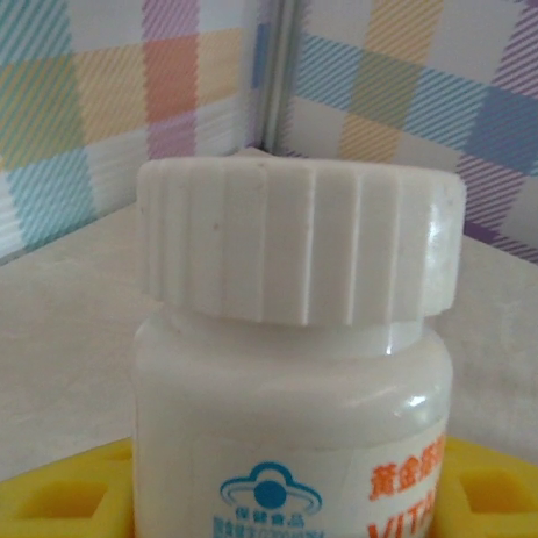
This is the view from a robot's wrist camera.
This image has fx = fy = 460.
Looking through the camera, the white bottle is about 0.051 metres away.
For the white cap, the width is 0.017 metres.
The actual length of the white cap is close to 0.040 metres.
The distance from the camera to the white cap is 0.048 metres.
